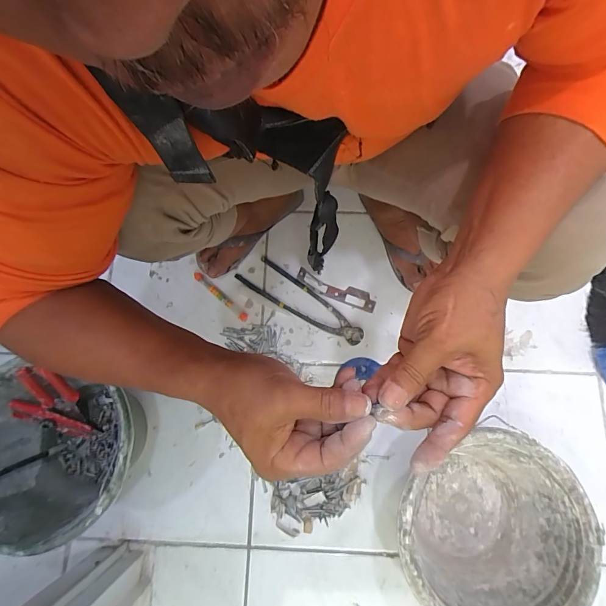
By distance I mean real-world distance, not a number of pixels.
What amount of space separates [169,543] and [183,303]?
1.310 feet

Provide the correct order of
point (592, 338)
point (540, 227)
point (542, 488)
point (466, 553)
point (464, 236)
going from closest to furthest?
point (540, 227) < point (464, 236) < point (542, 488) < point (466, 553) < point (592, 338)

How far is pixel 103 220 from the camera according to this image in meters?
0.297

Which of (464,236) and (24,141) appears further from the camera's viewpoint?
(464,236)

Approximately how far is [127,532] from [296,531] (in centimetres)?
27.6

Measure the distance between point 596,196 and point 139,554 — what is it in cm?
74.8

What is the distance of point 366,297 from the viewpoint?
68.7 cm

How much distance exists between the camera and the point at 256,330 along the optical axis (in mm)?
678

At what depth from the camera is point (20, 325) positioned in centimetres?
31.3

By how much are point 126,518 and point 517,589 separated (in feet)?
1.935

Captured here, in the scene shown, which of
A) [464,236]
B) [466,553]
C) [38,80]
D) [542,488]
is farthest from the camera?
[466,553]

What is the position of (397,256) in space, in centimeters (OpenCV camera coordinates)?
(17.4, -8.5, 67.9)

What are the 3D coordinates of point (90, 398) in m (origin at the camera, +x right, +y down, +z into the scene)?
(-0.363, 0.163, 0.630)

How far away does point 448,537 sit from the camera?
1.934 feet

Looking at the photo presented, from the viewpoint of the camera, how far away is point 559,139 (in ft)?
0.860

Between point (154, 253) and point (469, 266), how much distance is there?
309mm

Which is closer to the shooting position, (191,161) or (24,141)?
(24,141)

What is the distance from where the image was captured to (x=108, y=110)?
23.6 cm

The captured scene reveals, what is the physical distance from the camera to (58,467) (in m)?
0.601

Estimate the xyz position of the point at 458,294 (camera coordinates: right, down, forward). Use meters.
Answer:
(0.106, -0.006, 0.251)

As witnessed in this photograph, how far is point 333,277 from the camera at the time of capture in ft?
2.302

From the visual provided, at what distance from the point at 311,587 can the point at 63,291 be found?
574 millimetres

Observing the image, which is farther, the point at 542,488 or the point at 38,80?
the point at 542,488
